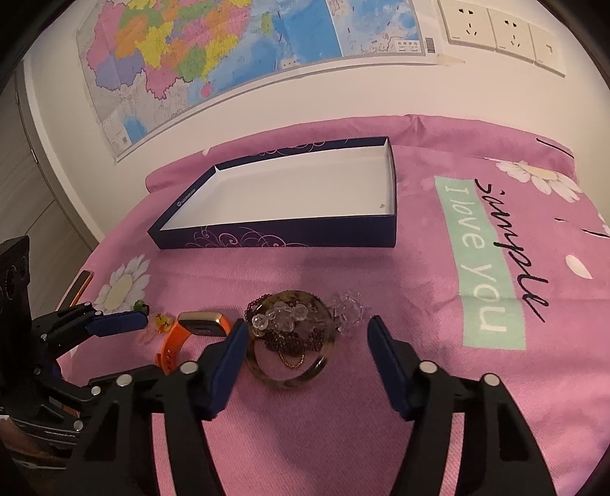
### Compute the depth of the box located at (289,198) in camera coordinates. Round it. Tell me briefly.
Depth: 11 inches.

